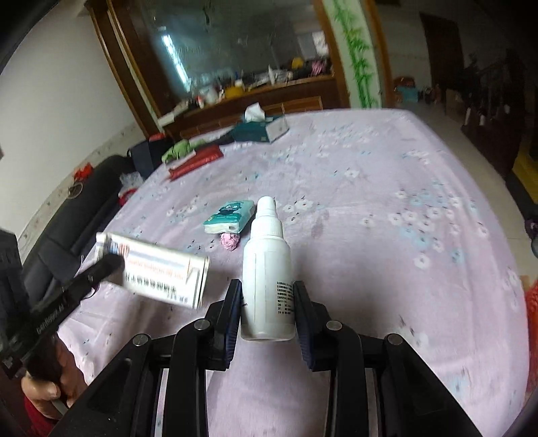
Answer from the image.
Before I do anything, I need to know how wide the white bottle at <267, 266> is. Answer in millimetres. Format: JSON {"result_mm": 29}
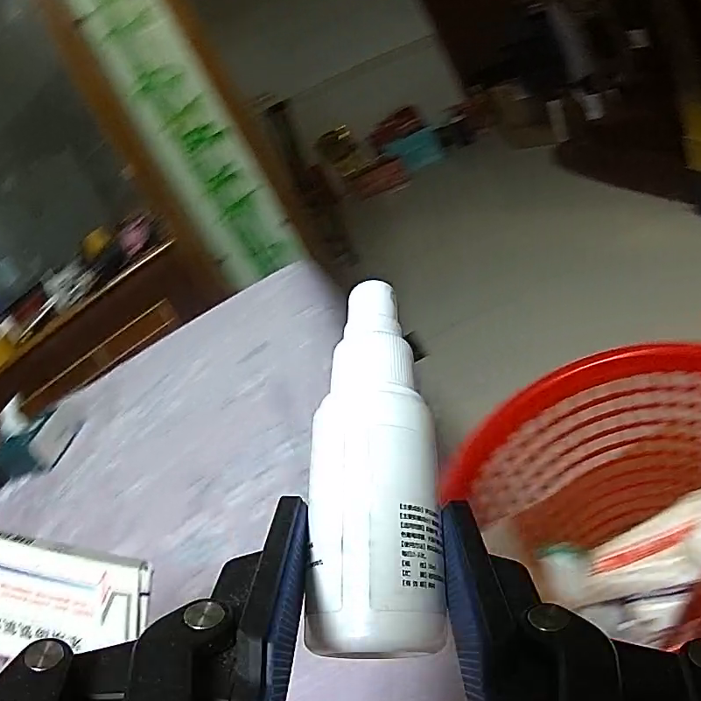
Before I do anything, I need to know how wide the white spray bottle at <375, 470> is. Answer in millimetres. Format: JSON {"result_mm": 28}
